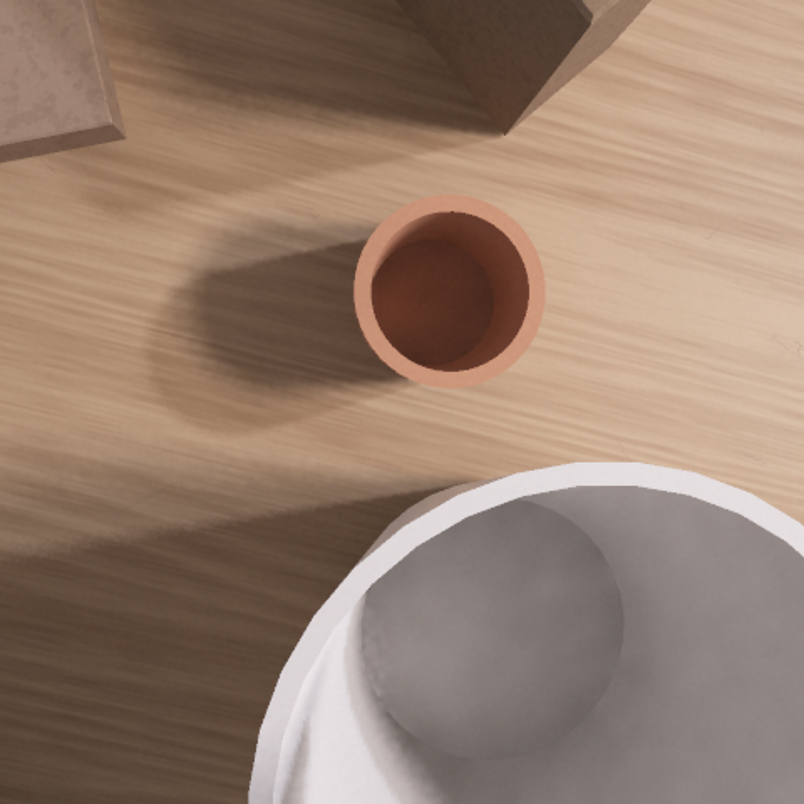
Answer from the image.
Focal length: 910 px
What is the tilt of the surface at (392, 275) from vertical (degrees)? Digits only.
90
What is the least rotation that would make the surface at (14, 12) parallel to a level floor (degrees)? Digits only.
0
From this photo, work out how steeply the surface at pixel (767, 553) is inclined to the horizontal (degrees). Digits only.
80
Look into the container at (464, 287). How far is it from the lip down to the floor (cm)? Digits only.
3.1
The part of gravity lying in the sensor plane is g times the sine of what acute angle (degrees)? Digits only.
5
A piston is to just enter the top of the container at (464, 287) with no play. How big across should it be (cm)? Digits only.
2.8
